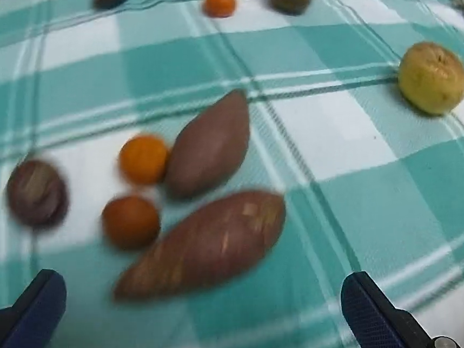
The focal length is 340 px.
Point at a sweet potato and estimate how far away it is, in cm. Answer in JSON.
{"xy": [231, 234], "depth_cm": 14.3}
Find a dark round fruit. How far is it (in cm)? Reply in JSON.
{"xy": [36, 192], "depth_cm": 17.2}
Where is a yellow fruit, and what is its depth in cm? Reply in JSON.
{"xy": [432, 77], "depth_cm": 20.9}
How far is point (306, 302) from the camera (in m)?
0.16
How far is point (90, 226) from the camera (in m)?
0.18
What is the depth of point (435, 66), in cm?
20.8
